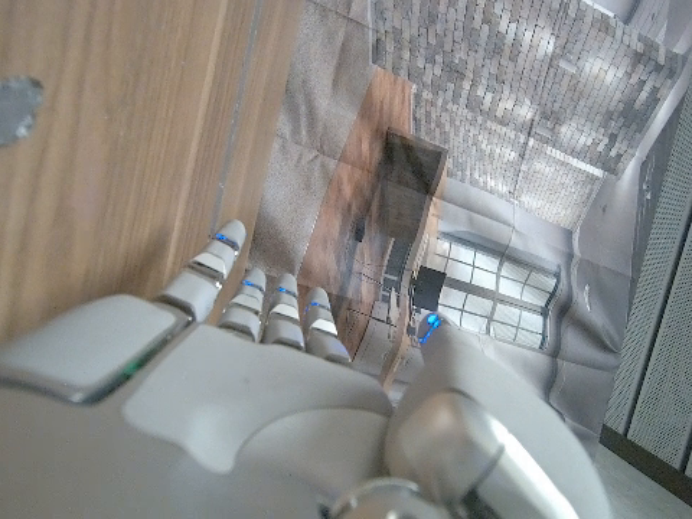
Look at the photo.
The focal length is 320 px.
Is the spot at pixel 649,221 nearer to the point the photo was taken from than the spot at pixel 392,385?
no
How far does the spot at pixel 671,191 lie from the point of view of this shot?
1303 mm
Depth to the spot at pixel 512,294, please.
656 mm
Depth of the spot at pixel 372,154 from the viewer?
590 mm
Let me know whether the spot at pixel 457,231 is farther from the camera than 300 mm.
yes
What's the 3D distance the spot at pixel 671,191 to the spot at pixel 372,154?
1469 mm
